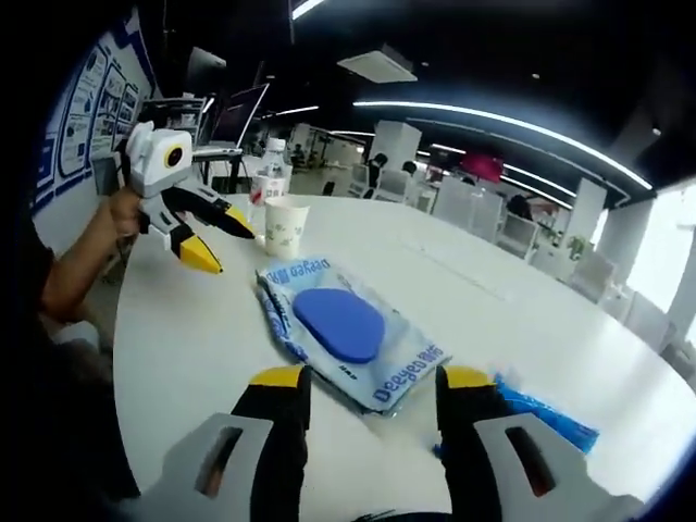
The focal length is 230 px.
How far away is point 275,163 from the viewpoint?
13.04 inches

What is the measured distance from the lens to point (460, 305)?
354 millimetres

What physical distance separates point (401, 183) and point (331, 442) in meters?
3.135

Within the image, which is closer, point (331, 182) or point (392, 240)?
point (392, 240)

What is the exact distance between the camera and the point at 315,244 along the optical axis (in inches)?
16.82

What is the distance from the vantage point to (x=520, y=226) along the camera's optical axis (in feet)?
7.319

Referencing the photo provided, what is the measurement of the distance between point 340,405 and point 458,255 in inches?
21.64

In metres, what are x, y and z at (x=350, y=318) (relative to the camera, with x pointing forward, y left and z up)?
(0.227, 0.020, -0.054)

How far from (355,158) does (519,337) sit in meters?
5.292

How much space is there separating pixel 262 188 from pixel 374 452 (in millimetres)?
375

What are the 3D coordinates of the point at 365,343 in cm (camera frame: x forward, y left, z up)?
(20.2, 0.4, -7.1)

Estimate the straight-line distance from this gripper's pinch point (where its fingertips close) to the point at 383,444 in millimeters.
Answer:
75

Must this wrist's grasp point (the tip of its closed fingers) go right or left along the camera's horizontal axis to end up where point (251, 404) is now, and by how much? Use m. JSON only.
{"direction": "left", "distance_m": 0.057}

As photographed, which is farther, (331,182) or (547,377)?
(331,182)

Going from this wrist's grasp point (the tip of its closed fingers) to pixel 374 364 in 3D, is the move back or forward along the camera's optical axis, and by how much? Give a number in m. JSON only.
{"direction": "forward", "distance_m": 0.060}

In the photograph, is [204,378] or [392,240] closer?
[204,378]

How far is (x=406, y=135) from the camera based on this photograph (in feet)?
14.204

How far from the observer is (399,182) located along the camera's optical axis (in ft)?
9.798

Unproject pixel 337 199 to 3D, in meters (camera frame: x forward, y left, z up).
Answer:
(0.882, 0.129, 0.257)

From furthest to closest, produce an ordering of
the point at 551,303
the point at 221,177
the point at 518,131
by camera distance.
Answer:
the point at 518,131
the point at 221,177
the point at 551,303

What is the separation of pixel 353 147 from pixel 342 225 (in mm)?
4992

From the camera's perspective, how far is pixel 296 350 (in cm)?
17.8

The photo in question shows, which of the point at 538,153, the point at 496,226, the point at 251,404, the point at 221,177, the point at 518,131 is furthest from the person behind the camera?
the point at 538,153

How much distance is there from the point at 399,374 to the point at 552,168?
5.671 m

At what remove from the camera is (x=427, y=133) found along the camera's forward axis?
4514 millimetres

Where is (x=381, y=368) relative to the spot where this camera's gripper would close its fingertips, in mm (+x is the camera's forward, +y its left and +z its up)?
(54, 2, -32)

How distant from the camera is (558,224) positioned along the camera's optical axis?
147.14 inches
